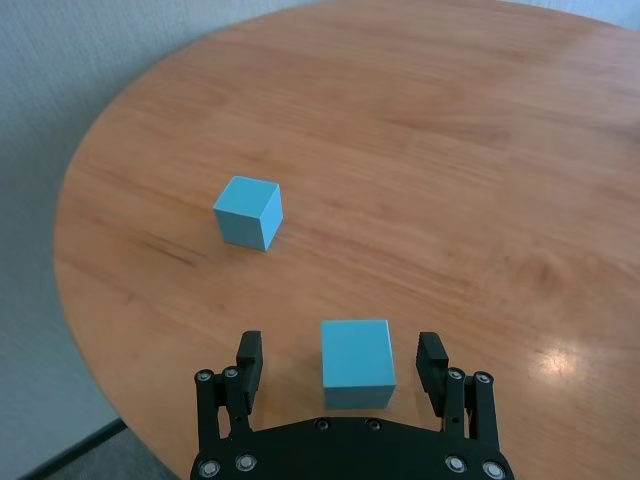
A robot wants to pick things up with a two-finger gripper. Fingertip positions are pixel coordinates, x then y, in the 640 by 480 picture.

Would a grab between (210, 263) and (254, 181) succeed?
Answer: Yes

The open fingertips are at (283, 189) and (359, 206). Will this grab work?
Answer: No

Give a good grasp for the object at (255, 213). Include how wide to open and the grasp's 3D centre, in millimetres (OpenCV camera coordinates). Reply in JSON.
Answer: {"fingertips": [[186, 251], [318, 209]], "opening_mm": 86, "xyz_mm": [-38, -9, 245]}

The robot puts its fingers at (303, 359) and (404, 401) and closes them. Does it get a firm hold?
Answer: Yes

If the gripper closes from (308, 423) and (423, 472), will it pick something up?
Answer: No

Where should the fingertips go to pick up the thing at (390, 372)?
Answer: [[299, 375], [408, 373]]

